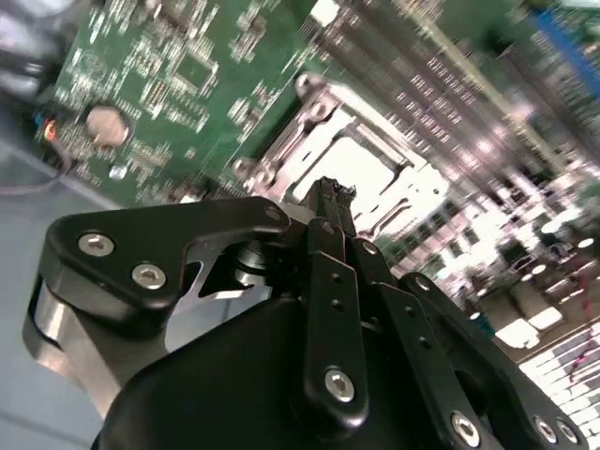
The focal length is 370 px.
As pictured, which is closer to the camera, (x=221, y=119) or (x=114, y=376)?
(x=114, y=376)

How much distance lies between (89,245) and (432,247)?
19.4cm

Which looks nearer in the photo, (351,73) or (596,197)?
(351,73)

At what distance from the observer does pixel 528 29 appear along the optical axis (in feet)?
0.54

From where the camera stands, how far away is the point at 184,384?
2.40 inches

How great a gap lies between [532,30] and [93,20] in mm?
198

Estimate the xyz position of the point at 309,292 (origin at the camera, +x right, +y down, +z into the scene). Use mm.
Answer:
(3, 16, 86)

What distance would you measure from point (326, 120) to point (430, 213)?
85mm

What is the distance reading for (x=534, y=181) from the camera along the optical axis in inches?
7.75

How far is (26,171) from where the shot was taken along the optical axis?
19.0 cm

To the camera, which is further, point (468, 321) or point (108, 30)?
point (108, 30)

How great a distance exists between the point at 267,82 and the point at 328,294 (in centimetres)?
12.6

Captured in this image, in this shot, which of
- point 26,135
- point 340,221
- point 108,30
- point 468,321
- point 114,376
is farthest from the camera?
point 26,135

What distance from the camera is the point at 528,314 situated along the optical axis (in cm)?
22.9

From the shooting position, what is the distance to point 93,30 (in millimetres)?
168

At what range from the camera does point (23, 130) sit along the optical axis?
0.20m

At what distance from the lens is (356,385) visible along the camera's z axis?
67 mm

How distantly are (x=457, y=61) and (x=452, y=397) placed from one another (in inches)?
6.03

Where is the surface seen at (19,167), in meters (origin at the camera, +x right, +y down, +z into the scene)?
(-0.143, -0.028, 0.188)

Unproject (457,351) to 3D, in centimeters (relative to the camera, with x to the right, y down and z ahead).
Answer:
(4.3, 3.5, 10.1)

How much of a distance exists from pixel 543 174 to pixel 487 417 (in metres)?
0.15

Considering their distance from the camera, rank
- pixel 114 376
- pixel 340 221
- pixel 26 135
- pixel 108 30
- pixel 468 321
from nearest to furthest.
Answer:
pixel 114 376 < pixel 468 321 < pixel 340 221 < pixel 108 30 < pixel 26 135

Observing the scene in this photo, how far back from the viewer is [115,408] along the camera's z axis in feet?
0.18
